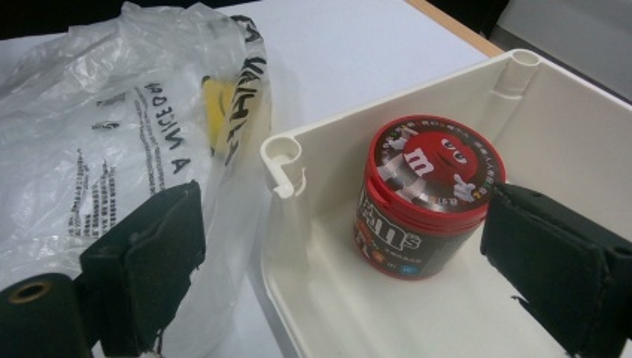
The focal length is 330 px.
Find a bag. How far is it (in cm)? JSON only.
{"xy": [134, 99], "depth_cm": 28.4}
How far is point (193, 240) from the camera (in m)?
0.084
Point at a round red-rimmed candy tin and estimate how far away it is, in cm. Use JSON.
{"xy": [433, 169], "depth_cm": 14.8}
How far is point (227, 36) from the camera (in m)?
0.285
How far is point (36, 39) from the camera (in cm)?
34.3
